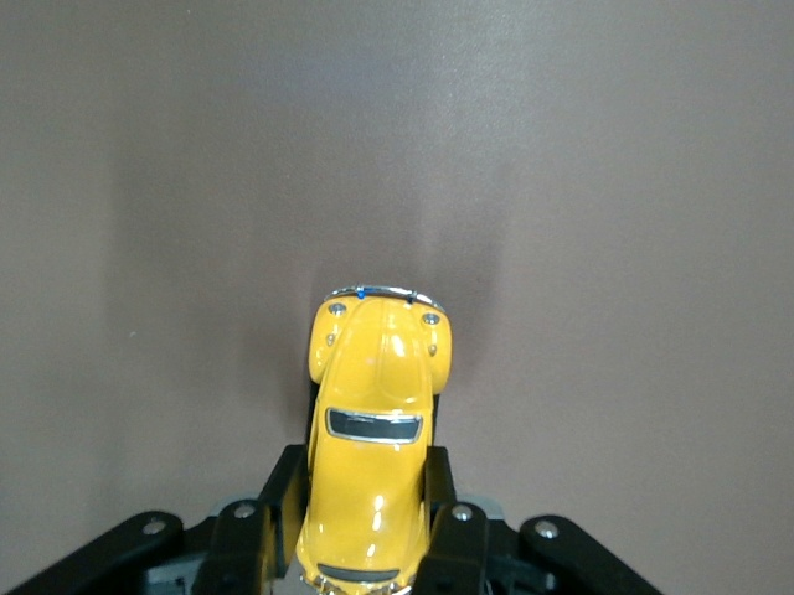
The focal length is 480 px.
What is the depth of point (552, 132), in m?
0.17
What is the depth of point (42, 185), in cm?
15.8
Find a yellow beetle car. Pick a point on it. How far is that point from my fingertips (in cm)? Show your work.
Where the fingertips would meet: pixel (368, 474), depth ≈ 16.4 cm
Yellow beetle car: pixel (381, 340), depth ≈ 14.0 cm
Ahead = object depth − fingertip depth = 14.0 − 16.4 = -2.4 cm
Right of the fingertips ≈ 0.5 cm
Down from the fingertips ≈ -4.8 cm
Distance = √(ahead² + right² + down²) = √((-2.4)² + 0.5² + (-4.8)²) = 5.4 cm
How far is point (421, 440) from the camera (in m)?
0.14
